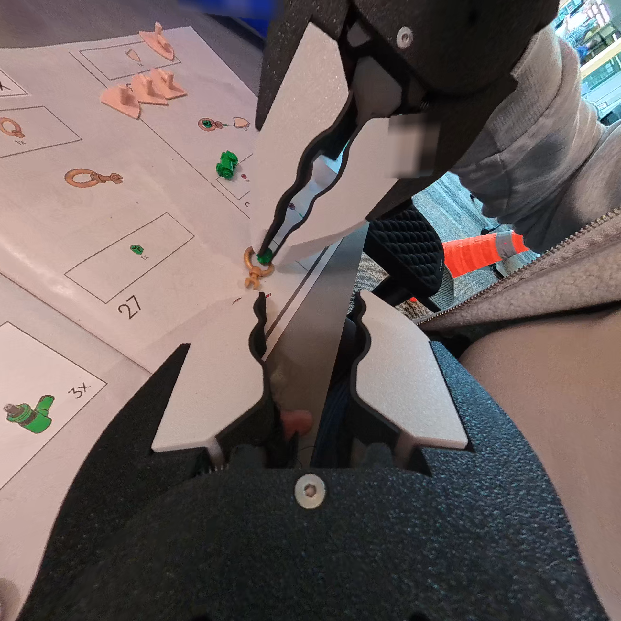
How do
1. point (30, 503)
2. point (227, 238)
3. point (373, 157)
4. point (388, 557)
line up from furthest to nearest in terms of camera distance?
1. point (227, 238)
2. point (373, 157)
3. point (30, 503)
4. point (388, 557)

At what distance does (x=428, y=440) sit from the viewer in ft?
0.203

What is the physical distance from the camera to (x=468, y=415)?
0.221 ft

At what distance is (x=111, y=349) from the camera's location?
0.342ft

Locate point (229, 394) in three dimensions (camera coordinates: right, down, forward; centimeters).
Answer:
(-2.3, 2.4, 7.4)

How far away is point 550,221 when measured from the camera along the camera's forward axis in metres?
0.247

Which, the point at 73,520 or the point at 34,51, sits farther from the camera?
the point at 34,51

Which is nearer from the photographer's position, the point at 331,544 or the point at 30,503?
the point at 331,544

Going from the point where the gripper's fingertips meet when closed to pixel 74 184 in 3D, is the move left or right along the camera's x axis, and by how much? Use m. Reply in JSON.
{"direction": "left", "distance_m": 0.104}

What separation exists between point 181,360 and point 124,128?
134mm

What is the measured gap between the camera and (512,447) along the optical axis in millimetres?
60

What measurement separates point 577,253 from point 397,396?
0.164 m

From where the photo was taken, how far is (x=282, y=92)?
0.352ft

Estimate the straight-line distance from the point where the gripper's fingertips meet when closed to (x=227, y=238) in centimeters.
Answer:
5.8

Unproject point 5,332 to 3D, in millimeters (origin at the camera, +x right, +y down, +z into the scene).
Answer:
(-105, 8, 90)

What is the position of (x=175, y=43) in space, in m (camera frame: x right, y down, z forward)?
(-0.090, -0.176, 0.172)

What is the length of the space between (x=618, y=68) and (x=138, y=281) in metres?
5.941

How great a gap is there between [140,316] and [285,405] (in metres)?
0.081

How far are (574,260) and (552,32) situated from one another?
5.10 inches

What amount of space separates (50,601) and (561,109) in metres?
0.304

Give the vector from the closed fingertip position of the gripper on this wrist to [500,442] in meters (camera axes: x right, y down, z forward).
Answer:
(0.044, 0.040, -0.083)

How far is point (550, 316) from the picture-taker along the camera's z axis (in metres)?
0.178

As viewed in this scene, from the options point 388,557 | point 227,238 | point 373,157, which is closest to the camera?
point 388,557

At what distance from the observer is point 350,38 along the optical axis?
0.323 ft

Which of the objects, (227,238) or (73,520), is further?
(227,238)

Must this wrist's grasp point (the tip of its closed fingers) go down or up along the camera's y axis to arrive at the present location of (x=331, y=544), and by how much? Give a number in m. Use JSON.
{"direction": "down", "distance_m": 0.048}

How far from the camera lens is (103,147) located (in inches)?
5.00
